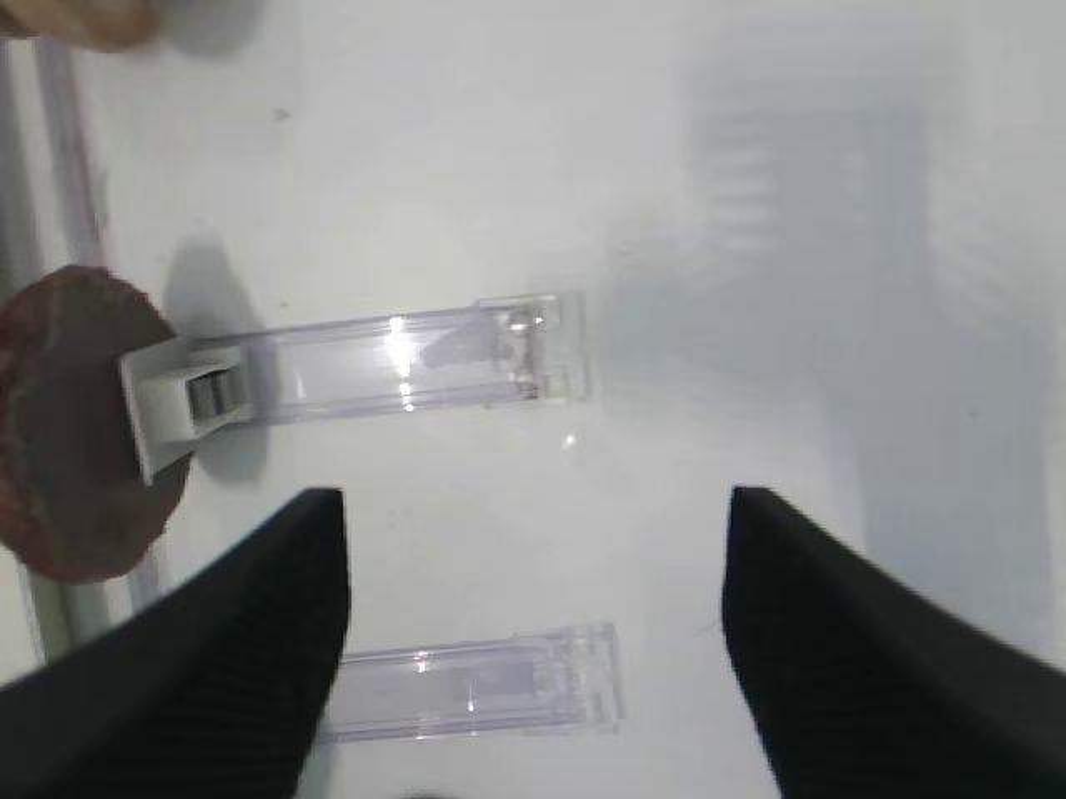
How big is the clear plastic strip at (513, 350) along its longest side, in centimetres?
Approximately 11.9 cm.
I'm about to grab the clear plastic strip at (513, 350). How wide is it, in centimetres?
Approximately 3.4 cm.
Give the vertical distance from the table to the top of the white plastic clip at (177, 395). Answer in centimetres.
Approximately 5.0 cm.
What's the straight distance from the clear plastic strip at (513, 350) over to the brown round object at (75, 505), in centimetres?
Approximately 14.0 cm.
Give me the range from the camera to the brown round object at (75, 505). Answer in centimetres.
Approximately 22.3 cm.
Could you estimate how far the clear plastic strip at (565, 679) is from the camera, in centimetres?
Approximately 30.7 cm.
